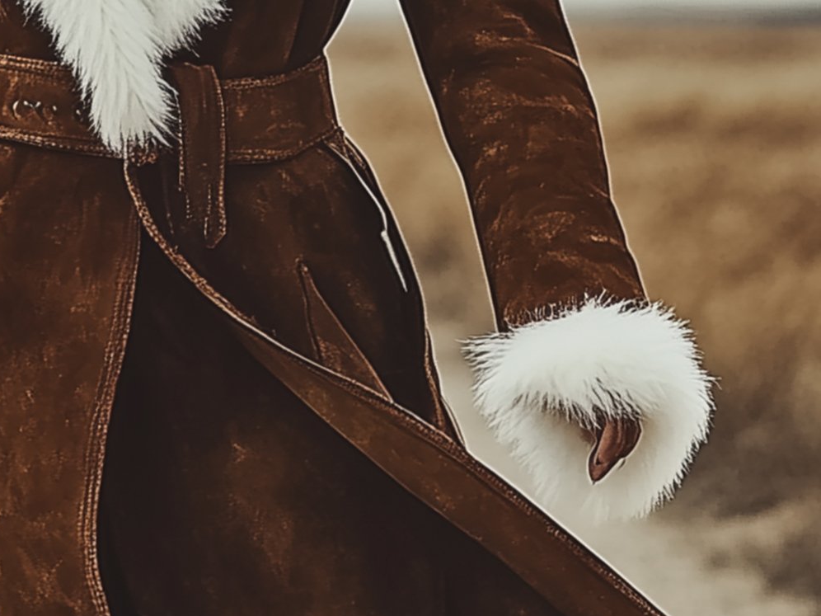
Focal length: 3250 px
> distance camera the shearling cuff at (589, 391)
307 cm
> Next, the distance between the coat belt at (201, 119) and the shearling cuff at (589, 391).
45 cm
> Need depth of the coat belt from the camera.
309 cm
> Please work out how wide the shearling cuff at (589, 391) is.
24 cm
